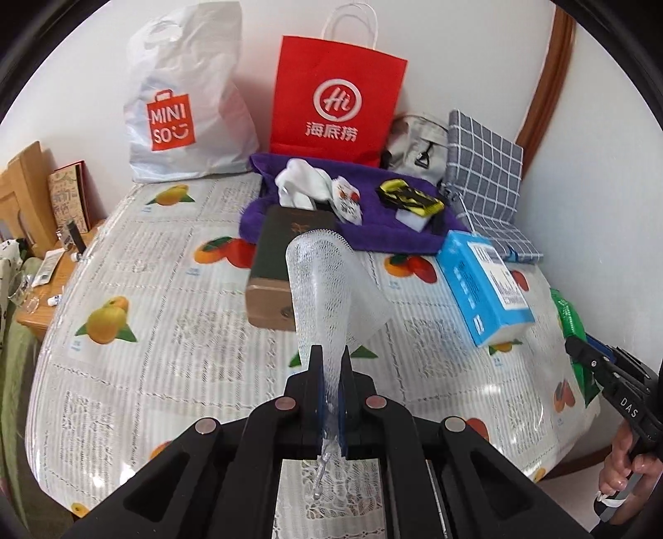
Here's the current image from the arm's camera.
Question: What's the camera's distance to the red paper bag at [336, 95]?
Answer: The depth is 14.0 inches.

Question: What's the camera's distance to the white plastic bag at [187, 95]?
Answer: The depth is 9.6 inches.

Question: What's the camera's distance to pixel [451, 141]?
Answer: The depth is 15.7 inches.

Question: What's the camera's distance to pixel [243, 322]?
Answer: The depth is 9.5 inches.

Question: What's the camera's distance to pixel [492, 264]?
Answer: The depth is 11.6 inches.

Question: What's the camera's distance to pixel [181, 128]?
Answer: The depth is 11.2 inches.

